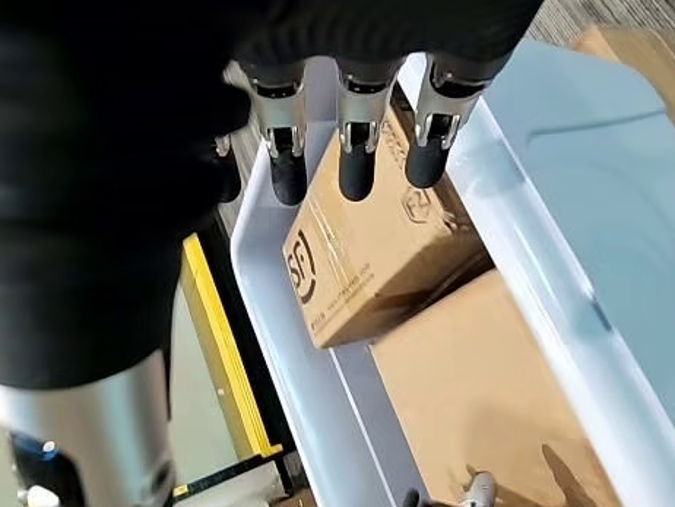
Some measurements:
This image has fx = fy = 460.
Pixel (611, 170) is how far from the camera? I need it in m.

0.31 metres

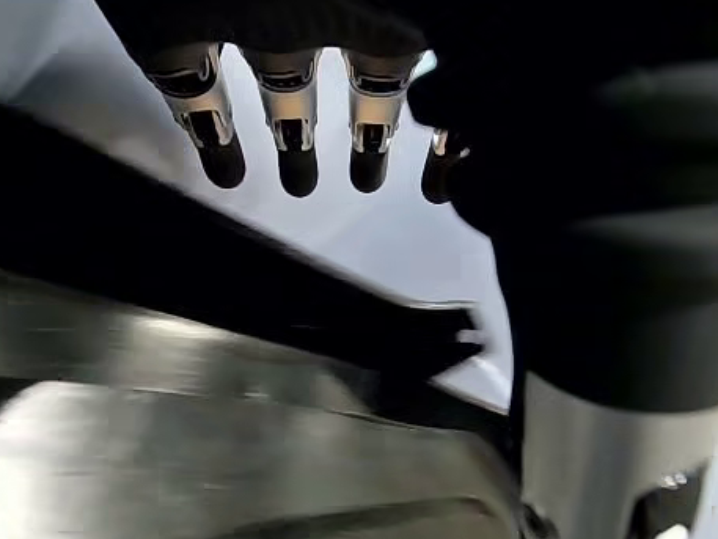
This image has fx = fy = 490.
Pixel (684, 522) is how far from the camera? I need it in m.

0.06 metres

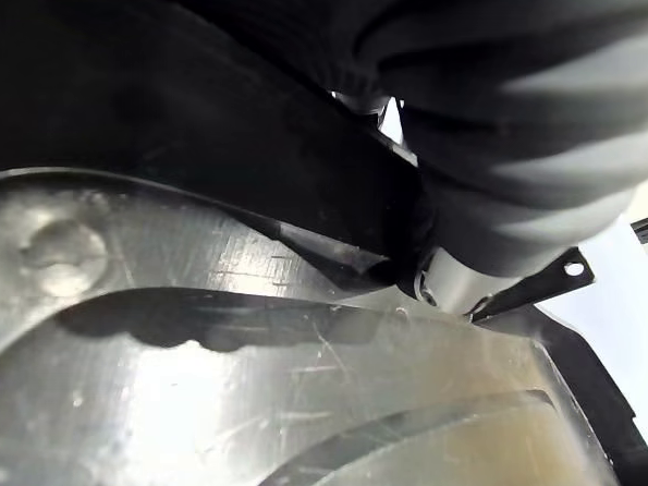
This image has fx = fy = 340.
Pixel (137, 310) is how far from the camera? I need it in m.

0.08 metres

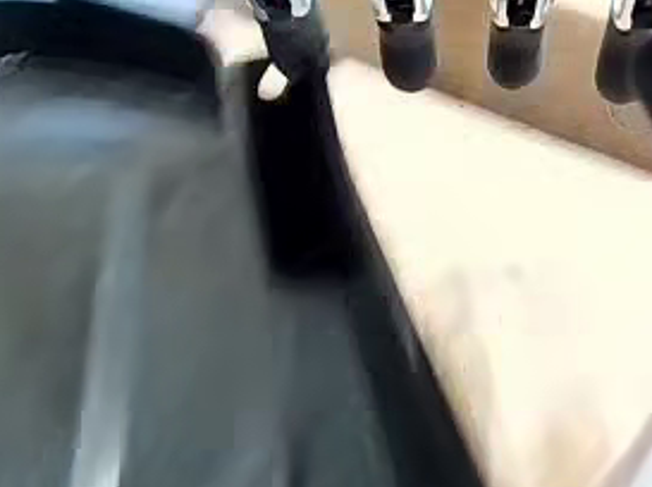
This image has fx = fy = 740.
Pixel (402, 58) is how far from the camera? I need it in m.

0.19 metres

